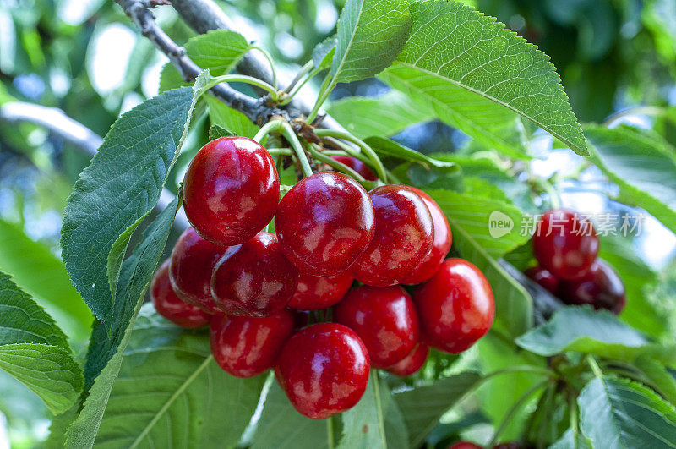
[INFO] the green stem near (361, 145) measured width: 0.2 centimetres
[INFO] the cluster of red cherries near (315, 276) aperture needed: 7.9 centimetres
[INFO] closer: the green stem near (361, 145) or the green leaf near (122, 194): The green leaf
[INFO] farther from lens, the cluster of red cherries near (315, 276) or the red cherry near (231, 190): The cluster of red cherries
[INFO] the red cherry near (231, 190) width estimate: 2.4 centimetres
